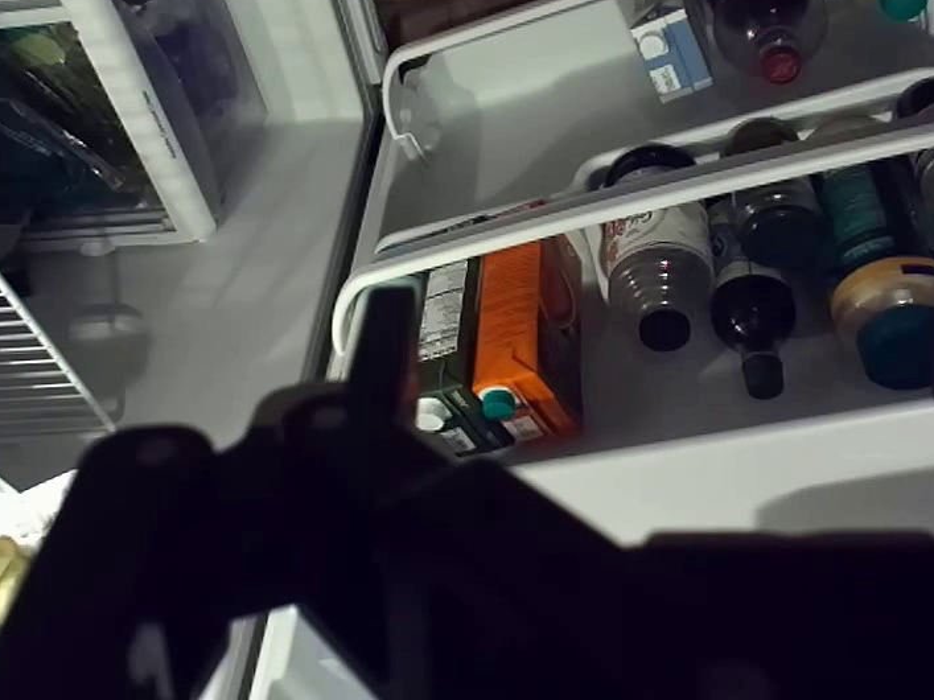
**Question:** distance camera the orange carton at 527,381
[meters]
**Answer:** 0.762 meters

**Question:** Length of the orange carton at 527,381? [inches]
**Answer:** 6.6 inches

